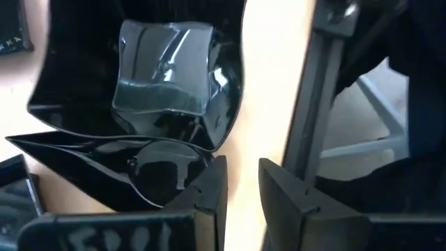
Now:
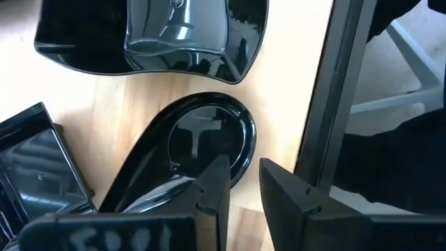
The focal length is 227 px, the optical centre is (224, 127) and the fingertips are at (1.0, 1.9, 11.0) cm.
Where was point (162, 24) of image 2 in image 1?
[149, 83]
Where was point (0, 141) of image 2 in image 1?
out of view
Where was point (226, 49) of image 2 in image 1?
[207, 112]
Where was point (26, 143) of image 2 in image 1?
out of view
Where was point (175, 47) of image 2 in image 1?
[160, 107]
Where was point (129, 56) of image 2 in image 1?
[116, 114]
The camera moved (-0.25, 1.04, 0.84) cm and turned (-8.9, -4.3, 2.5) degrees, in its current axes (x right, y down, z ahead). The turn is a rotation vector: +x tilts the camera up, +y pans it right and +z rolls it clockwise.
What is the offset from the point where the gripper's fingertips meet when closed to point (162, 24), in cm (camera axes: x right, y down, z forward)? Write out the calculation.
Match in image 1: (149, 83)
Lens distortion: small
Corrected for the turn = (149, 83) rotated by (8.9, 4.3, -2.5) degrees = (162, 49)
Shift in y = 49 − 24 = 25 px
Pixels from centre = 49 − 127 = -78 px
Depth = (focal length × move down − pixels from centre × move ahead) ÷ shift = (227 × 1.04 − (-78) × 0.84) ÷ 25 = (236.08 − (-65.52)) ÷ 25 = 301.6 ÷ 25 = 12.1 cm
Right of the camera = (x − centre x) × depth ÷ focal length = (162 − 224) × 12.1 ÷ 227 = -3.3 cm
Down from the camera = (y − centre y) × depth ÷ focal length = (24 − 127) × 12.1 ÷ 227 = -5.5 cm
From the fingertips = (right, down, depth) − fingertips = (-3.3, -5.5, 12.1) − (1.0, 1.9, 11.0) = (-4.3, -7.4, 1.1) cm
Between the fingers? no
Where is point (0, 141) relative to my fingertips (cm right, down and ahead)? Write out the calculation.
Match in image 1: out of view, so can't triangulate
Depth by eye ≈ 11.8 cm
Right of the camera ≈ -11.8 cm
Down from the camera ≈ 0.7 cm
From the fingertips = (right, down, depth) − fingertips = (-11.8, 0.7, 11.8) − (1.0, 1.9, 11.0) = (-12.8, -1.2, 0.8) cm
Between the fingers? no
